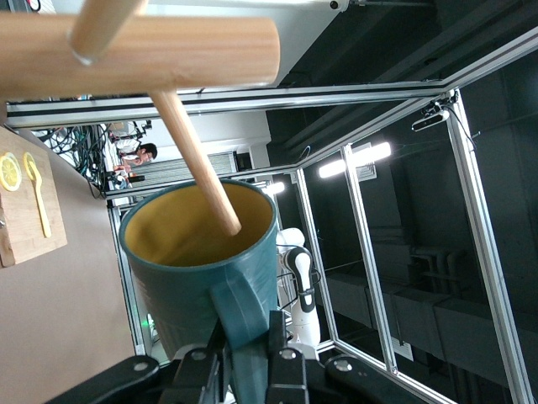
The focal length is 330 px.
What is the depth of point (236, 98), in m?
0.761
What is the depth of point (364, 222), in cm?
160.9
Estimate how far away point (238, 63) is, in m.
0.116
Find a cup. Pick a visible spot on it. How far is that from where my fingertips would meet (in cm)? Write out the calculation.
Where the fingertips would meet: at (251, 329), depth ~ 16.4 cm
Cup: at (186, 279), depth ~ 12.5 cm
Ahead = object depth - fingertip depth = 12.5 - 16.4 = -3.9 cm
Right of the fingertips ~ -2.2 cm
Down from the fingertips ~ -3.4 cm
Straight-line distance = sqrt(ahead**2 + right**2 + down**2) = sqrt((-3.9)**2 + (-2.2)**2 + (-3.4)**2) = 5.6 cm
